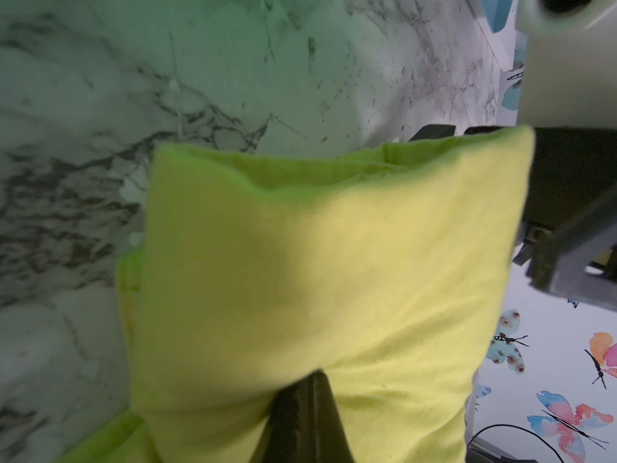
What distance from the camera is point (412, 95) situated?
20.8cm

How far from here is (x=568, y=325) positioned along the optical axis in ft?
1.889

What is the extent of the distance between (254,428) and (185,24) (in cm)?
11.7

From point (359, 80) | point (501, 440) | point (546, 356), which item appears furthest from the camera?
point (501, 440)

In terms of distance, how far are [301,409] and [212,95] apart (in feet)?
0.311

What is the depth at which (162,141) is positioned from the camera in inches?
2.95

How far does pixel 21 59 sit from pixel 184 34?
0.129 feet

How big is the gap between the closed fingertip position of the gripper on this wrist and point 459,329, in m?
0.071

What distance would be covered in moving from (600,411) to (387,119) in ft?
2.686

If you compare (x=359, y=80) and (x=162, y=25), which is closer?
(x=162, y=25)

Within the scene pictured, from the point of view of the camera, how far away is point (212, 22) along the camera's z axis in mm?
83

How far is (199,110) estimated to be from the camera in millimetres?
83

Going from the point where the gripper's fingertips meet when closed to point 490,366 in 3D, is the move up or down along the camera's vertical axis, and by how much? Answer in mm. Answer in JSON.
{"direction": "down", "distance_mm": 277}

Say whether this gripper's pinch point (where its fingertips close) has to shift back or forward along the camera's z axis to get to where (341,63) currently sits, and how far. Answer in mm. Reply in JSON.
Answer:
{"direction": "forward", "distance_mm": 42}

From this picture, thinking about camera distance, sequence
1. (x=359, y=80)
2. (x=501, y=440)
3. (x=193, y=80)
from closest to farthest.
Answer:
(x=193, y=80) → (x=359, y=80) → (x=501, y=440)

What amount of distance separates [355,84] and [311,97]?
0.041 m

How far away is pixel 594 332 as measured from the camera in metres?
0.552

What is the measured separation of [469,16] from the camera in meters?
0.306

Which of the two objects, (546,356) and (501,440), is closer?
(546,356)

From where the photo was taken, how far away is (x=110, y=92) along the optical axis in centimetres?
6.5

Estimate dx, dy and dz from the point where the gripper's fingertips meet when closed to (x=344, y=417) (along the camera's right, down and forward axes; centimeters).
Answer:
(1.7, 1.9, 1.1)

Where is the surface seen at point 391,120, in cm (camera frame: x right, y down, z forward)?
(5.8, -7.2, 18.5)

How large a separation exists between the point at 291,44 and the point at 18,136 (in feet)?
0.310

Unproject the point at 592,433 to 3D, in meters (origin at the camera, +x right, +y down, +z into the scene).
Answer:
(0.628, 0.419, 0.584)

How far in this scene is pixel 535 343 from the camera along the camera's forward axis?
0.617 m

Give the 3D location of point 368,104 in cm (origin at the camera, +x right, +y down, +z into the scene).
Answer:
(3.7, -7.2, 16.1)

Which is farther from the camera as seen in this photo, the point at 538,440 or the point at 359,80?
the point at 538,440
